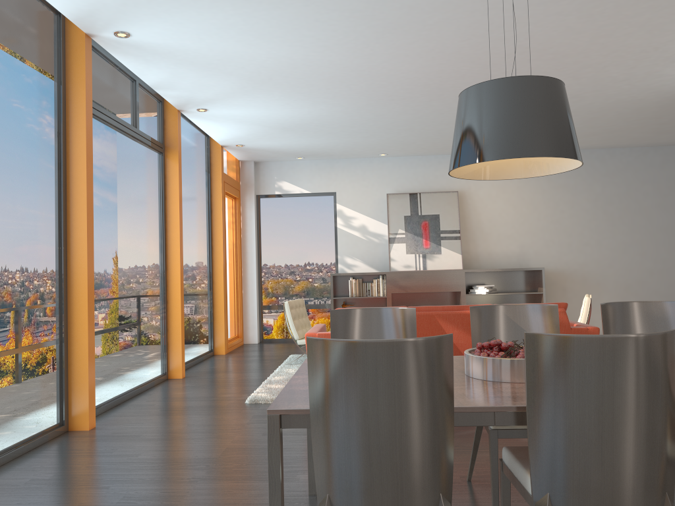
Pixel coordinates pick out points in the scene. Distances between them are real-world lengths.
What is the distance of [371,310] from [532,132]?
144 cm

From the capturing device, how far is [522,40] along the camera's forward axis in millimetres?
5087

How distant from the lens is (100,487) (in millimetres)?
3297

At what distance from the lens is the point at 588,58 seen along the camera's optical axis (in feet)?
18.3

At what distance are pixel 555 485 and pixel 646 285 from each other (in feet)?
29.9

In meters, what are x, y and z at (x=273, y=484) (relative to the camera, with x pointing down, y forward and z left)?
(0.81, 1.99, 0.22)

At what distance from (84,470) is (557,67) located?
5376 mm

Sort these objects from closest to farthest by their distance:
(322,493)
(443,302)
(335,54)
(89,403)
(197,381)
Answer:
(322,493) < (89,403) < (335,54) < (197,381) < (443,302)

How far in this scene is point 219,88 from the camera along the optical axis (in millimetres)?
6164

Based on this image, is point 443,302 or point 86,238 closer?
point 86,238

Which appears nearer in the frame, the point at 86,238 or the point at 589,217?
the point at 86,238

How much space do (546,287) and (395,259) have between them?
2.61m

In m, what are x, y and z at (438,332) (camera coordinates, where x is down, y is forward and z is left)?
(0.75, 5.18, -0.90)

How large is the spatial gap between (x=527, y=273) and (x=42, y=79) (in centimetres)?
777

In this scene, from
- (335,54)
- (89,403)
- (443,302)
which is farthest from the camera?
(443,302)

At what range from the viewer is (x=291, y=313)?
24.2 ft

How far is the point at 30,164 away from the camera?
421 cm

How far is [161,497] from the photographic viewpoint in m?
3.12

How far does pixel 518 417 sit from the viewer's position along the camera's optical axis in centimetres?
197

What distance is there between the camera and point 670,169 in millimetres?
9821

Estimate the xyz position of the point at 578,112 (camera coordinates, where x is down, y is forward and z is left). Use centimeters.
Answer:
(-174, 755, -311)

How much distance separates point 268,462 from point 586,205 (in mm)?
9173

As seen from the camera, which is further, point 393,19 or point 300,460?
point 393,19
